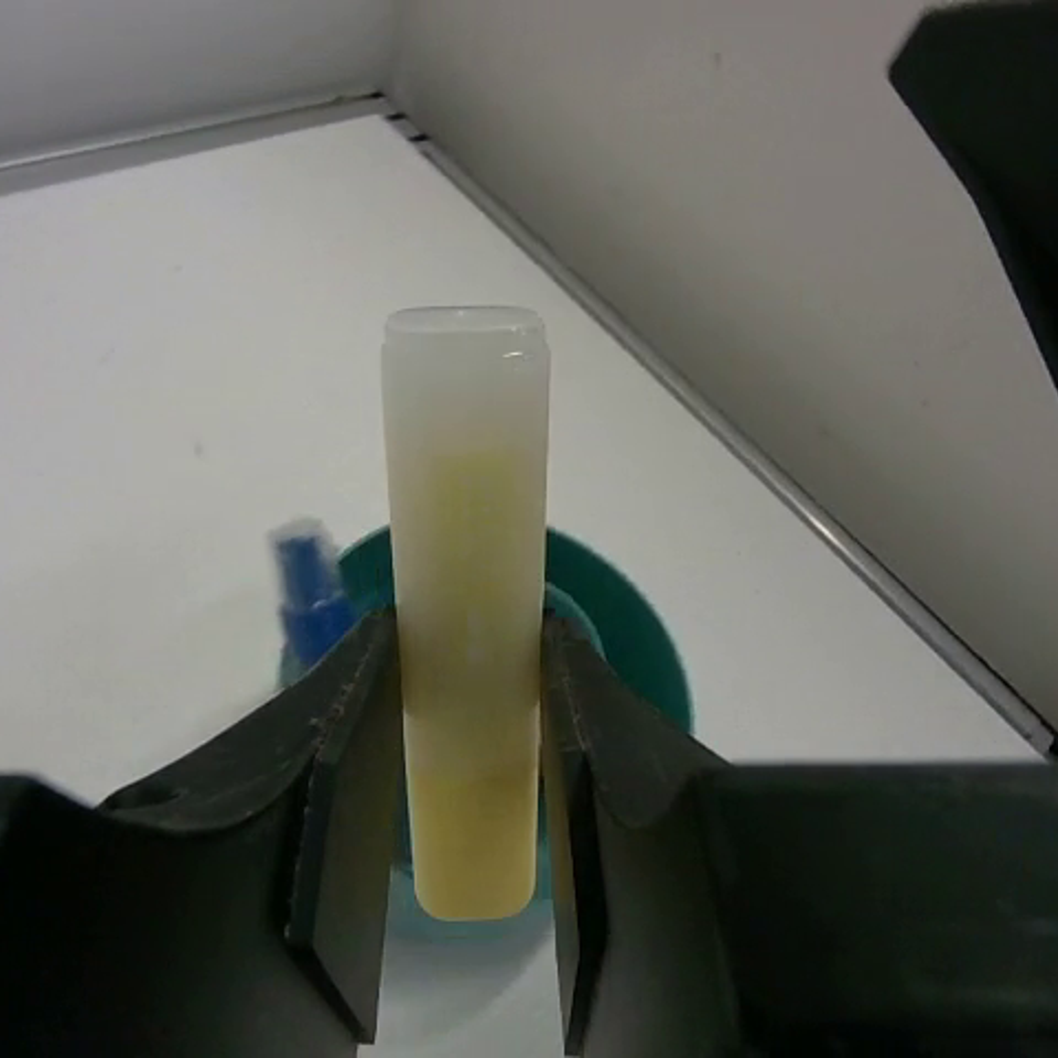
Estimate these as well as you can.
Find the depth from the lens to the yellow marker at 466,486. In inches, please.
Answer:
4.9 in
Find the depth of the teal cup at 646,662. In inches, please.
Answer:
13.5 in
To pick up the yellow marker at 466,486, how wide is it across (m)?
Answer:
0.022 m
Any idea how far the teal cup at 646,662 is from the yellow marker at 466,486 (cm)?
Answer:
23.3 cm
